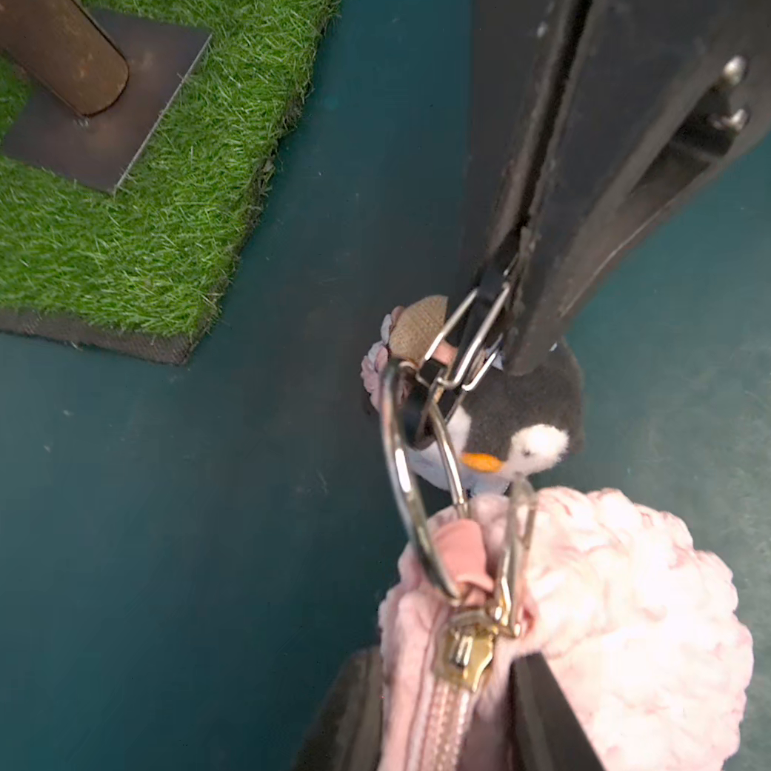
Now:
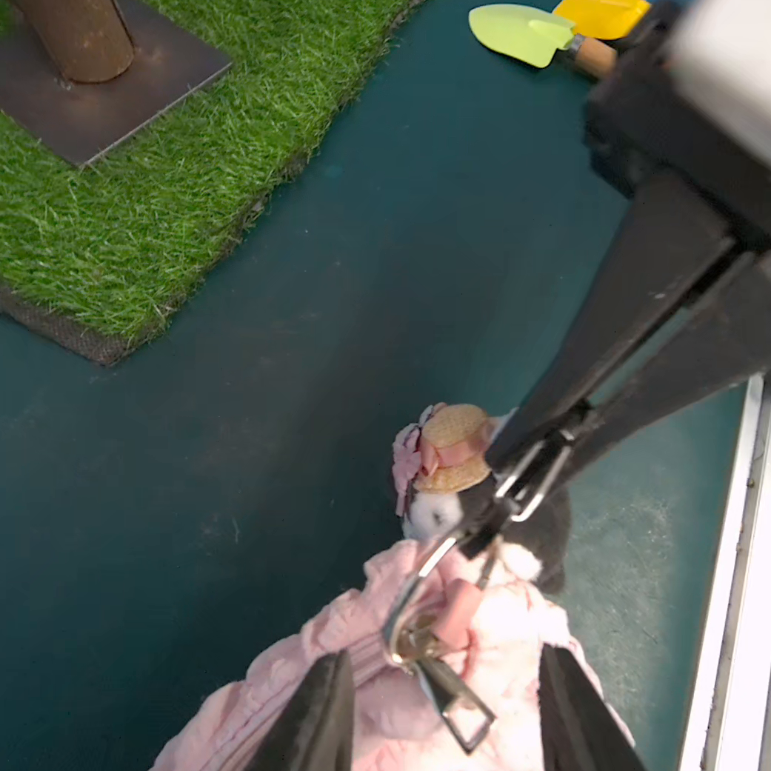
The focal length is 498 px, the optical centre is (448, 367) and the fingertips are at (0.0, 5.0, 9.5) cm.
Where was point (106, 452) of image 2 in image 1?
[198, 441]
